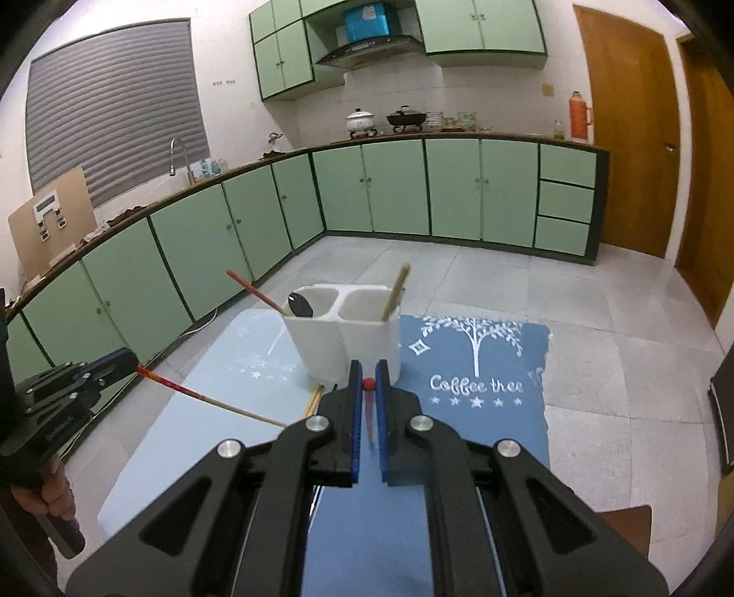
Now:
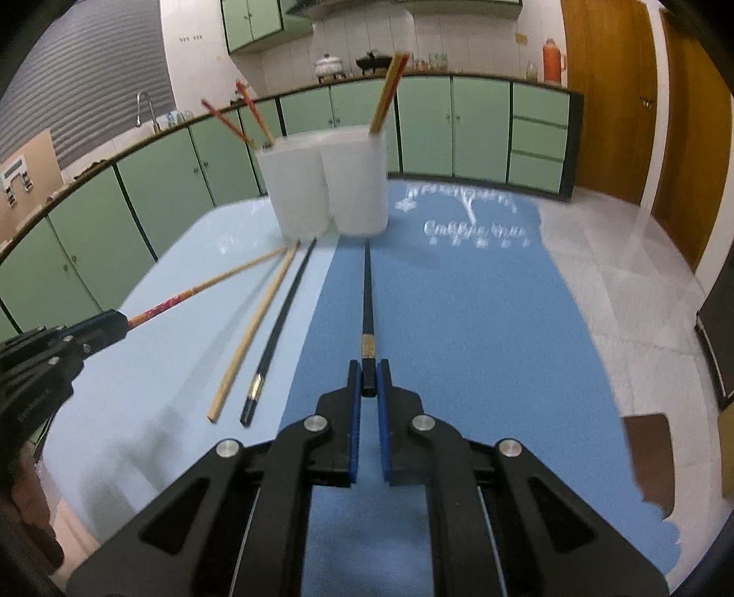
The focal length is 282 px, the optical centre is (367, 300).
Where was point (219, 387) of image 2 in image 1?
hidden
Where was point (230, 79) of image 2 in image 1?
[264, 127]
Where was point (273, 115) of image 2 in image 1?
[306, 171]
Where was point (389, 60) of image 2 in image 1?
[419, 117]
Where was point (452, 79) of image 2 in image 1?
[481, 141]
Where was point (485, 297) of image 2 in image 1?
hidden
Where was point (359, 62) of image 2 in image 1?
[390, 118]
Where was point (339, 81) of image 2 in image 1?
[370, 139]
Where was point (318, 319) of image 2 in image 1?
hidden
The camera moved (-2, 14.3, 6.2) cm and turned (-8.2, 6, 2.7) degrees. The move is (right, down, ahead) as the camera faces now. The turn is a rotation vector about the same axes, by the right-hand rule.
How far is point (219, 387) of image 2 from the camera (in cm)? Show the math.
Match in image 1: hidden, so can't triangulate
Depth by eye ≈ 19.6 cm
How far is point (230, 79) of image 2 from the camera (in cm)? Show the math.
Match in image 1: (264, 127)
Lens distortion: too large to triangulate
Depth by eye ≈ 169.3 cm
